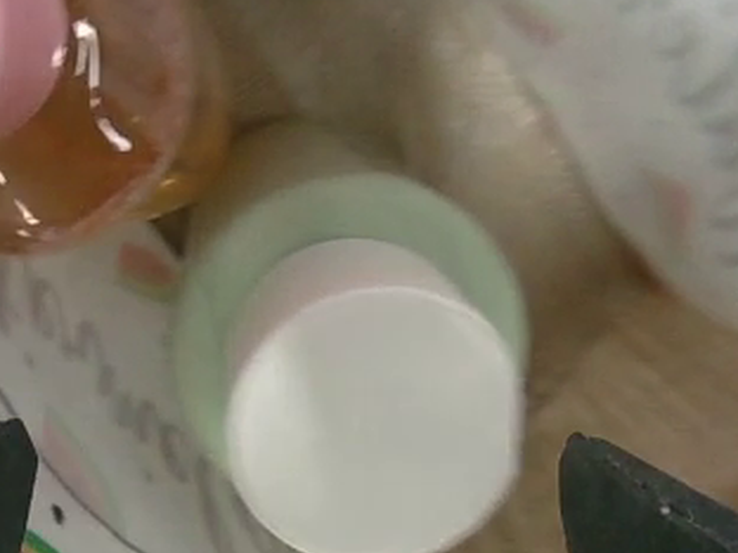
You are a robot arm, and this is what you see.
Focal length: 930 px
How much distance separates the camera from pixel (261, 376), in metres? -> 0.137 m
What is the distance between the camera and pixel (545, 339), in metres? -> 0.301 m
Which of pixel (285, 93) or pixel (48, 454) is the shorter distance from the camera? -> Pixel (48, 454)
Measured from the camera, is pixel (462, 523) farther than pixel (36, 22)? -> Yep
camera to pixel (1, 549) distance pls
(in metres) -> 0.129 m
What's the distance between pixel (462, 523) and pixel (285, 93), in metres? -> 0.167 m
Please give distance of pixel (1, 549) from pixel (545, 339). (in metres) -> 0.205 m
